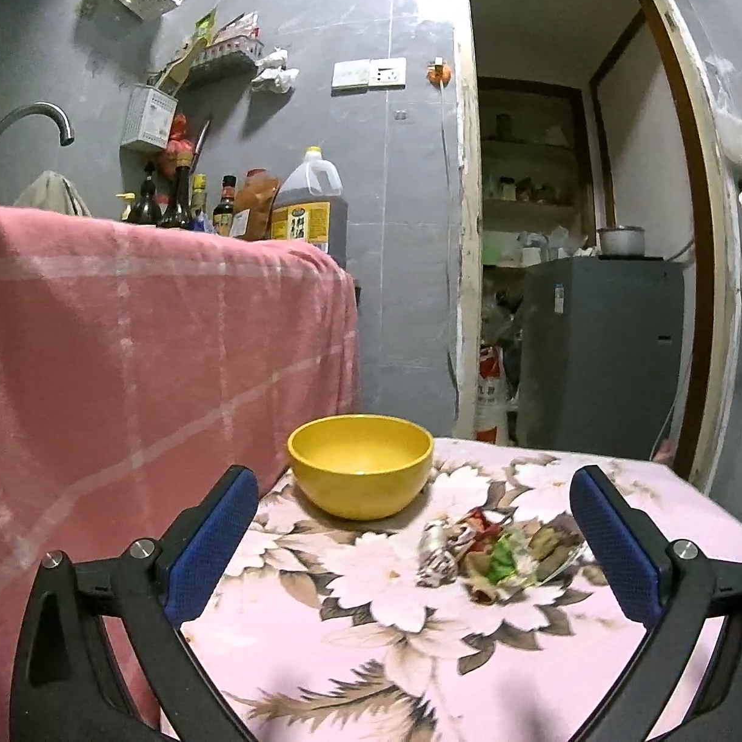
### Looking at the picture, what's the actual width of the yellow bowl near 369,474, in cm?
11.9 cm

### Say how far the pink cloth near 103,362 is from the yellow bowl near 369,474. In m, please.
0.204 m

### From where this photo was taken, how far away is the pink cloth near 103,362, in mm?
135 mm

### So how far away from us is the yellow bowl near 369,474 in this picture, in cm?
27.7 cm

